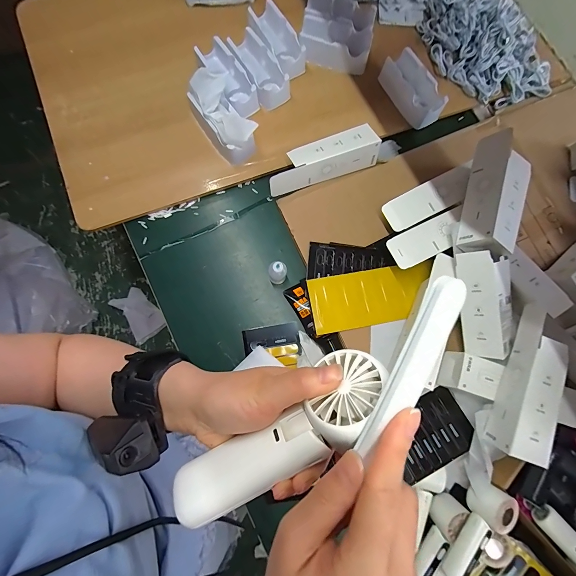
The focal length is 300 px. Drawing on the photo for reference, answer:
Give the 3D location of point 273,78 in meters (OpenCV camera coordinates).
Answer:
(-0.032, -0.476, 0.685)

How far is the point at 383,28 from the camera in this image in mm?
750

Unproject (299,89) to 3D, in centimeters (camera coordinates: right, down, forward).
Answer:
(2.7, -46.3, 70.2)

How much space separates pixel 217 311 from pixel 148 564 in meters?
0.41

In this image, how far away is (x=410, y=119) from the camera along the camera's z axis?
26.65 inches

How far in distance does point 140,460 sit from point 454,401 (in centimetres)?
55.7

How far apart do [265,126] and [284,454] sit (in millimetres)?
678

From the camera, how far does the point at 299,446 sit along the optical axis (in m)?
0.19

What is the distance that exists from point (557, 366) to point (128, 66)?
40.12 inches

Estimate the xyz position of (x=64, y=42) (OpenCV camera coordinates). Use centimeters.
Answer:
(-50.3, -55.5, 68.0)

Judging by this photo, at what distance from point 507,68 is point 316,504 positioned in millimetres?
967

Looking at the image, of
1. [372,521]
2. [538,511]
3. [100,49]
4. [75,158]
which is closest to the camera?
[372,521]

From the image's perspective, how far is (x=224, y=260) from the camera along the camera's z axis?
2.051 feet

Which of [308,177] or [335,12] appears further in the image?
[335,12]

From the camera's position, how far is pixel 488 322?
0.52 metres

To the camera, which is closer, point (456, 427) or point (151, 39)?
point (456, 427)

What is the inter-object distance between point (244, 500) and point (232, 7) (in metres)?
0.98

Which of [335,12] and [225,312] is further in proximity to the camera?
[335,12]

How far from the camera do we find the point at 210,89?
1.945 feet

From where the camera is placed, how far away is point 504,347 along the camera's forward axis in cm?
52.1

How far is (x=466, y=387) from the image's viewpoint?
517 mm

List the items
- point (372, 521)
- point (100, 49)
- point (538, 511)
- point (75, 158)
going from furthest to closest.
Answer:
point (100, 49) → point (75, 158) → point (538, 511) → point (372, 521)

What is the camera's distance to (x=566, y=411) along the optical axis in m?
0.54
